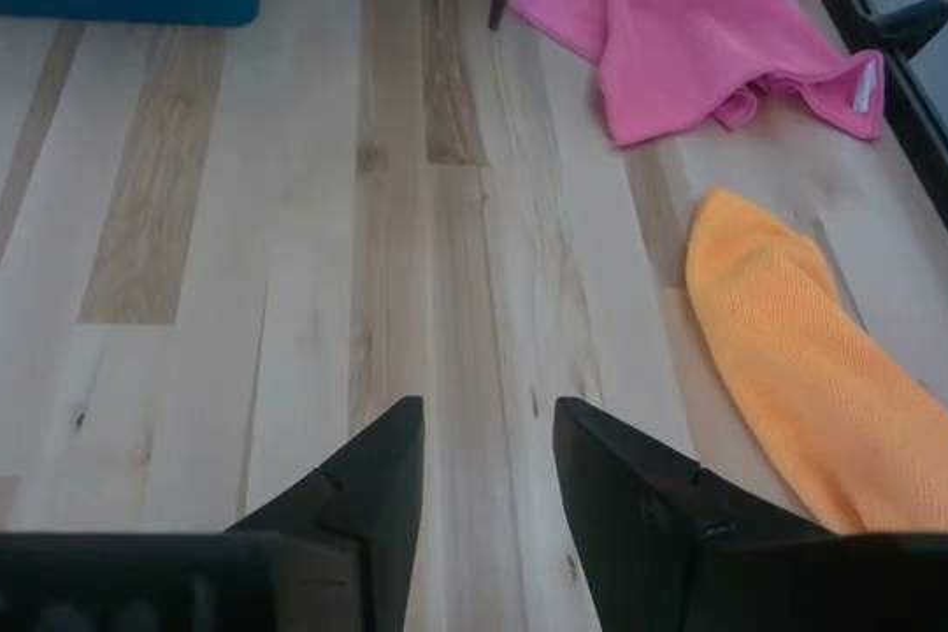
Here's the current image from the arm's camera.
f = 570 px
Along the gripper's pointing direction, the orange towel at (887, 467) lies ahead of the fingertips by 12 cm.
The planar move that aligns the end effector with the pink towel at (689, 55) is 17 cm right and 9 cm up.
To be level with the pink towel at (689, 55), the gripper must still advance 36 cm.
